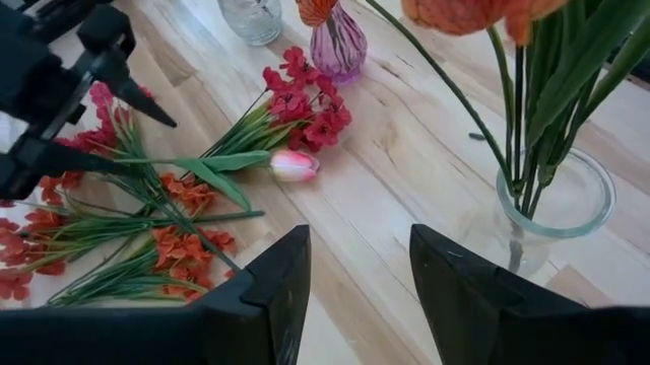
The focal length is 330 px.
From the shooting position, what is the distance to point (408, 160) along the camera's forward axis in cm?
32.5

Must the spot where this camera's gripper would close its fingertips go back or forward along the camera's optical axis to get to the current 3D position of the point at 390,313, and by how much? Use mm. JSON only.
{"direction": "forward", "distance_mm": 162}

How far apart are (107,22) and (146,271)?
231 mm

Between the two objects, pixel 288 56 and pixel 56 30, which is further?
pixel 56 30

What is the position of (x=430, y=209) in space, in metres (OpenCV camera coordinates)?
(0.089, 0.021, 0.300)

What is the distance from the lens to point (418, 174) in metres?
0.32

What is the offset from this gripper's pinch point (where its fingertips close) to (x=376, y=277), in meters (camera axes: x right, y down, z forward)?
(0.027, 0.061, 0.177)

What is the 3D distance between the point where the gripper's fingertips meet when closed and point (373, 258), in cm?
19.2

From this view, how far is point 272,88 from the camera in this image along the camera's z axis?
0.35 m

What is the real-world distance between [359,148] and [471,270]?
0.911ft

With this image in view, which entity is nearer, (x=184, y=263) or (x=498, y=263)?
(x=498, y=263)

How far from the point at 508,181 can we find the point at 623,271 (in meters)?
0.18

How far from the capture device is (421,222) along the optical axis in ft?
0.97

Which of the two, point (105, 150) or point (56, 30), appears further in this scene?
point (56, 30)

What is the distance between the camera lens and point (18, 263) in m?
0.35

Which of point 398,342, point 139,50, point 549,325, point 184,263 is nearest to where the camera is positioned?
point 549,325

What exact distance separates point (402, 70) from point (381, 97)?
0.143 feet

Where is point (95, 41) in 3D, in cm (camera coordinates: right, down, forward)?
(-20.7, -12.7, 28.3)

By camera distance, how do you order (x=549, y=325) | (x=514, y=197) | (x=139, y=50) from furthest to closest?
(x=139, y=50) → (x=514, y=197) → (x=549, y=325)

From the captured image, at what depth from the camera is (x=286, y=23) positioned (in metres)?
0.45

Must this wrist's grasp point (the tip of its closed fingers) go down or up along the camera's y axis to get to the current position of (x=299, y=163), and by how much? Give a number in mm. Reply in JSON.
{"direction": "up", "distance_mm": 40}

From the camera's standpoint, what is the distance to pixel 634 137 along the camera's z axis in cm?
28.5

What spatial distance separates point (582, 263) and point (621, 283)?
2.6 centimetres

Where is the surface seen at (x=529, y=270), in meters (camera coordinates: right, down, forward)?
(0.158, 0.068, 0.262)

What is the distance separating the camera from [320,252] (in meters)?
0.31

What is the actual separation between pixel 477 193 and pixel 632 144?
13.7cm

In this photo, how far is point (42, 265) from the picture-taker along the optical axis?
0.36m
